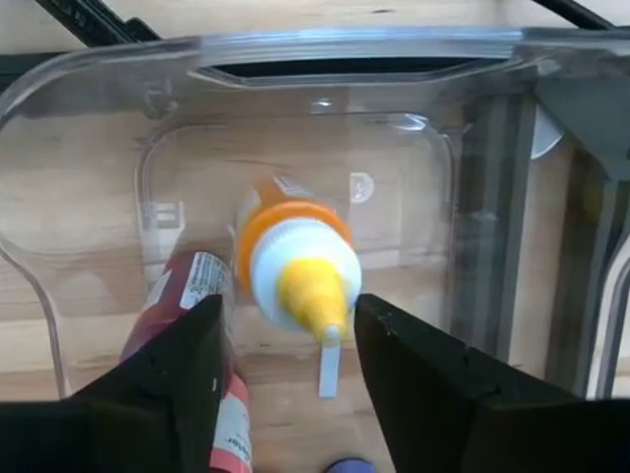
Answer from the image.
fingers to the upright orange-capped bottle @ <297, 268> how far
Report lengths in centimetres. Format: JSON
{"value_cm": 1.5}
